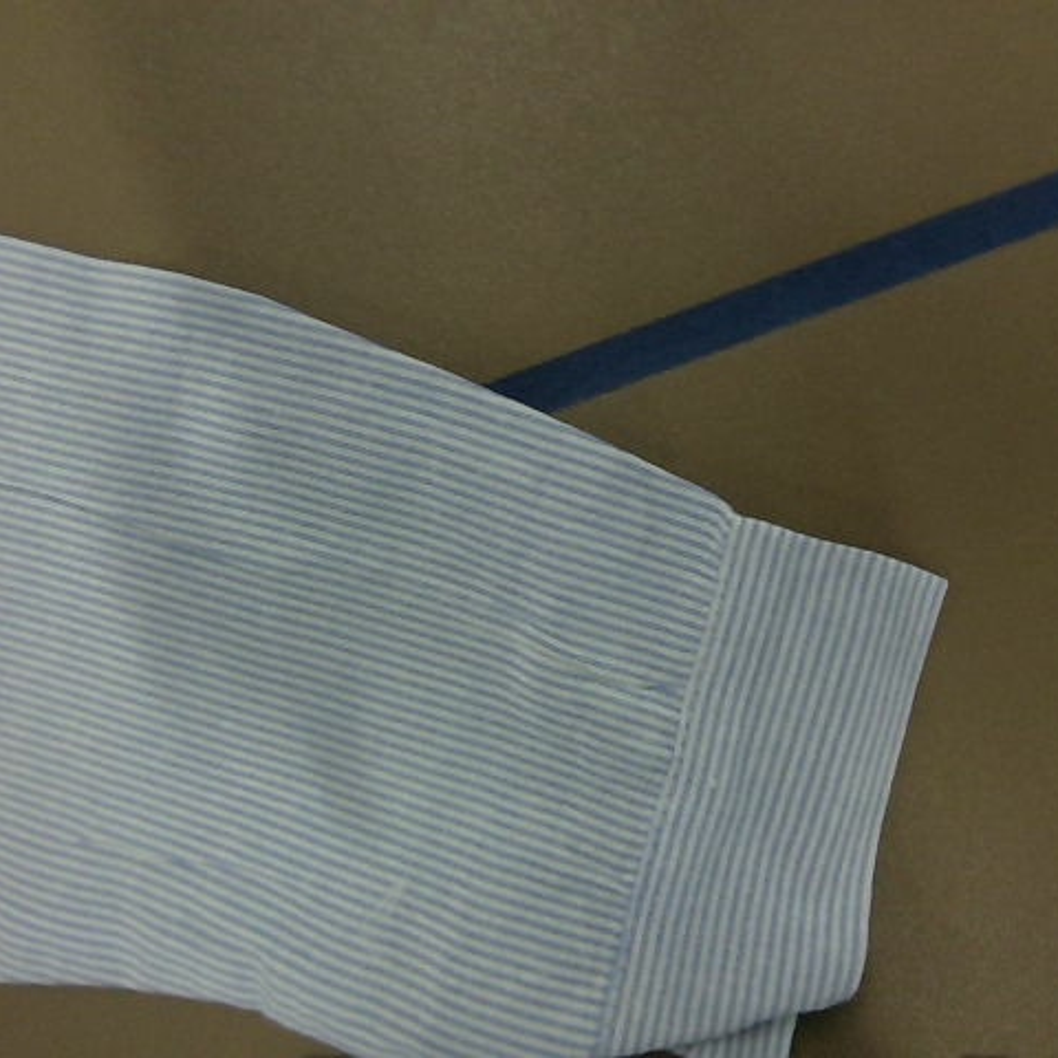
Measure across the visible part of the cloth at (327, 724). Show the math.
Real size ≈ 13.2 cm
Edge pixels: (265, 1013), (407, 360)
Apparent size = sqrt((407 - 265)^2 + (1013 - 360)^2) = 668 px
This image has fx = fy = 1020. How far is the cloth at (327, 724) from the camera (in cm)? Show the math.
Distance from the camera = focal length * real size / apparent size = 1020 * 13.2 / 668 = 20.2 cm
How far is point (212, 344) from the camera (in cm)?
20.7
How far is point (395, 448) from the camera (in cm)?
20.0
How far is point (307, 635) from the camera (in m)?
0.20
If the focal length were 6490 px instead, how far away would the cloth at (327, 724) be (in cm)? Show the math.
Distance from the camera = focal length * real size / apparent size = 6490 * 13.2 / 668 = 128.2 cm
